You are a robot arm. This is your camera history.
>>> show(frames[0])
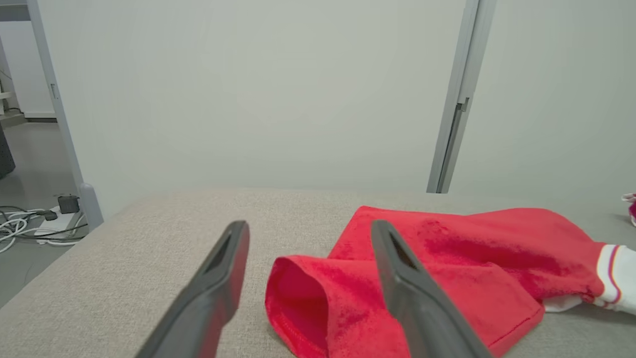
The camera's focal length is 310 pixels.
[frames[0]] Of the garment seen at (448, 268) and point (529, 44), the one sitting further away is point (529, 44).
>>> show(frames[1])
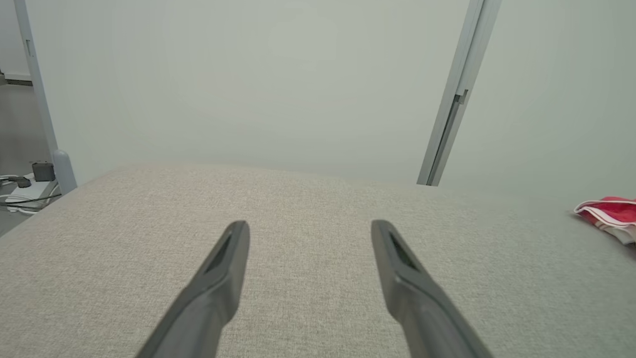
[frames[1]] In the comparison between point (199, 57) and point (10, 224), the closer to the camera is point (199, 57).
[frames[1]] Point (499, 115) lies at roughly 81 centimeters from the camera.
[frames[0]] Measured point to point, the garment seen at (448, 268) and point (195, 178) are 77 centimeters apart.
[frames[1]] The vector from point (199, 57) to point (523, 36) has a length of 76 centimeters.
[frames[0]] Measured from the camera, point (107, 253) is 36 centimeters away.
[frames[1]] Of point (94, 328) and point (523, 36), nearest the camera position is point (94, 328).
